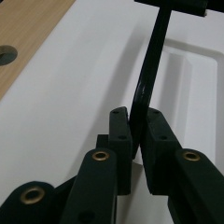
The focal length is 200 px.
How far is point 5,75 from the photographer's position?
322 millimetres

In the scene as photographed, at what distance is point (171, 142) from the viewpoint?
7.7 cm

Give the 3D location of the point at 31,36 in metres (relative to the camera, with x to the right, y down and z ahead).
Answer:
(-0.148, -0.138, 0.372)

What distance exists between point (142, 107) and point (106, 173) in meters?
0.041

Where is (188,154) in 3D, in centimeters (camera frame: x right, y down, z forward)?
(2.8, 1.5, 7.3)

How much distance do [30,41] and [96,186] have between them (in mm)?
370

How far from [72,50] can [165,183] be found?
15.3 cm

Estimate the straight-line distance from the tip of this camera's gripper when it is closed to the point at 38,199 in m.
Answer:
0.067

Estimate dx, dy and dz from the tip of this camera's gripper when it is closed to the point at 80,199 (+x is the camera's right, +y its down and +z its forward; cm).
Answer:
(-1.9, 1.6, -5.9)

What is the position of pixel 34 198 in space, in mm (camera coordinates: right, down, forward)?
(-23, 25, 59)

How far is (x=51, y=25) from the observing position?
0.392 metres

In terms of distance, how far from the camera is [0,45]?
1.169 ft

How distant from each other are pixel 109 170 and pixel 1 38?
0.390 meters

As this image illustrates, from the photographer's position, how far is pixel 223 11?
0.363m

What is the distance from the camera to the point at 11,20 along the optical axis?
0.393 meters

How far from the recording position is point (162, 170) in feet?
0.257

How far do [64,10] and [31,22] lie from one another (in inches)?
2.94

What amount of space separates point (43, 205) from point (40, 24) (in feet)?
1.335

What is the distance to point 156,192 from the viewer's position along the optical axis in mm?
81

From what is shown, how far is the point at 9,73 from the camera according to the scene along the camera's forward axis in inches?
12.81
